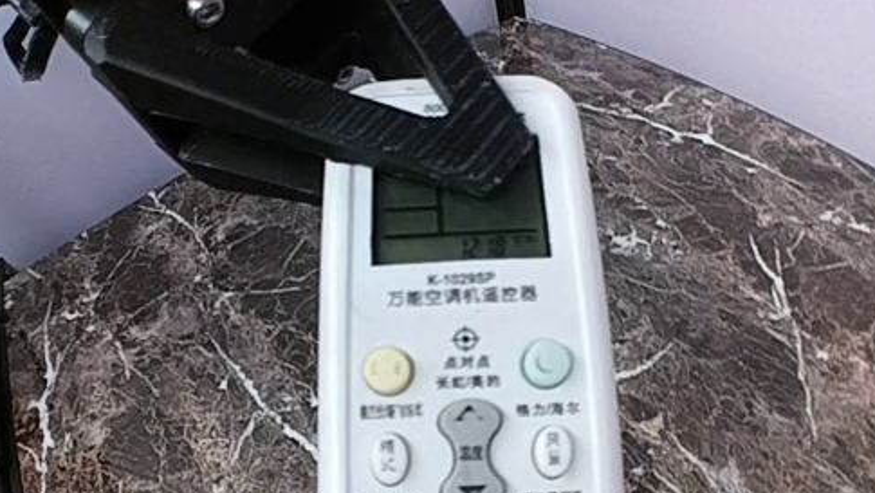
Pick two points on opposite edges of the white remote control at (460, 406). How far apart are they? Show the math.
True size ≈ 4.7 cm
Edges: (320, 406), (616, 406)
Apparent size = 616 - 320 = 296 px
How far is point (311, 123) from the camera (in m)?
0.10
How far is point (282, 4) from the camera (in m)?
0.11
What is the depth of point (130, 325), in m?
0.46
